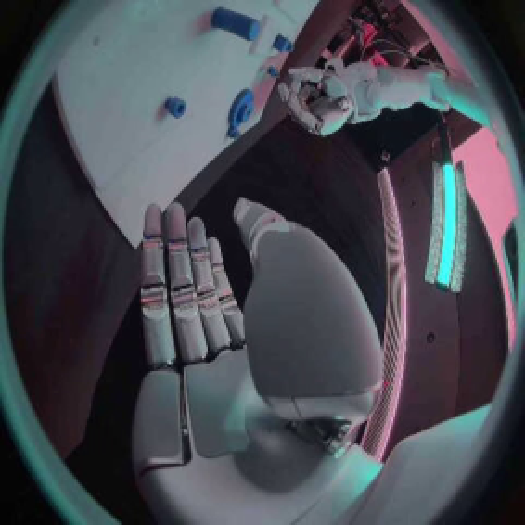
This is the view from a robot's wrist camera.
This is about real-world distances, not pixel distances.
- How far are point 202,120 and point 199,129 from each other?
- 12 millimeters.
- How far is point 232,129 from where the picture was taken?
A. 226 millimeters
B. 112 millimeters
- A
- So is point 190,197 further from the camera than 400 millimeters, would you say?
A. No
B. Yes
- A
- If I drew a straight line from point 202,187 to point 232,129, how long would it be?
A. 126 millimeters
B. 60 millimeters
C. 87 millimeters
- A
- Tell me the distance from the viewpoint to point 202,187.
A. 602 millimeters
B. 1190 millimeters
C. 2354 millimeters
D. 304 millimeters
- D
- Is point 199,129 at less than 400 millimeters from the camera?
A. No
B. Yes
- B
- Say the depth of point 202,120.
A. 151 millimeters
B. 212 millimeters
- A
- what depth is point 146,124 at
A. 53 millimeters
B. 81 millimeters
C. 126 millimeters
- B
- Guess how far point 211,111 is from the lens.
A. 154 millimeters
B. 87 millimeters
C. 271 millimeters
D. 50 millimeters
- A
